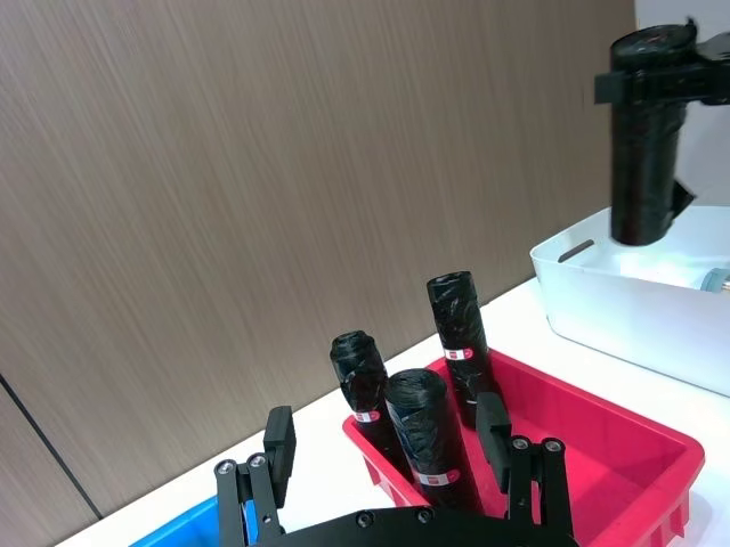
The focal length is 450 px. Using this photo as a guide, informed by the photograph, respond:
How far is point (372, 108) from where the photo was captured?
574 millimetres

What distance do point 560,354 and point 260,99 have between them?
1.550ft

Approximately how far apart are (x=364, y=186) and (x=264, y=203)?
134mm

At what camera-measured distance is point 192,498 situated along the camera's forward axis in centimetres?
51.3

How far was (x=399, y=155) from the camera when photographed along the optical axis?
1.984 ft

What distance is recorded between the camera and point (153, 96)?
465 millimetres

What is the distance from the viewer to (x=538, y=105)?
2.267 feet

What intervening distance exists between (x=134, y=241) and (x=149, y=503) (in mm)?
309

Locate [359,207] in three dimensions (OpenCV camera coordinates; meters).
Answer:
(-0.010, -0.078, 0.594)

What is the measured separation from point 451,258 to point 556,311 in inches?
6.82

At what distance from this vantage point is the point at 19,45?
1.346 feet

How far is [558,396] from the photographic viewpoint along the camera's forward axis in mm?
406

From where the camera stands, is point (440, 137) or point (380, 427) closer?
point (380, 427)

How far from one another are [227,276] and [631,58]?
442mm

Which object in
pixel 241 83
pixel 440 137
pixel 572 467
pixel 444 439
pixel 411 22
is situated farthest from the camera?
pixel 440 137

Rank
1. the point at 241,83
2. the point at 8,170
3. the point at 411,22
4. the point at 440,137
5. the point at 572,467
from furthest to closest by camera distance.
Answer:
the point at 440,137, the point at 411,22, the point at 241,83, the point at 8,170, the point at 572,467

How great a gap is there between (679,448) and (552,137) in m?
0.53

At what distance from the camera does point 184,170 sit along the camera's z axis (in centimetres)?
49.2

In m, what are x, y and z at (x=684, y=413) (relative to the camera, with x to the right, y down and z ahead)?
(0.297, 0.137, 0.417)

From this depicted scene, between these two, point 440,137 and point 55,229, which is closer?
point 55,229

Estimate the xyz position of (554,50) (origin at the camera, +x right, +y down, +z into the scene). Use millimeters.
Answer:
(287, -332, 683)

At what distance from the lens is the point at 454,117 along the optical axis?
63.1cm

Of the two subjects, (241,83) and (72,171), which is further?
(241,83)
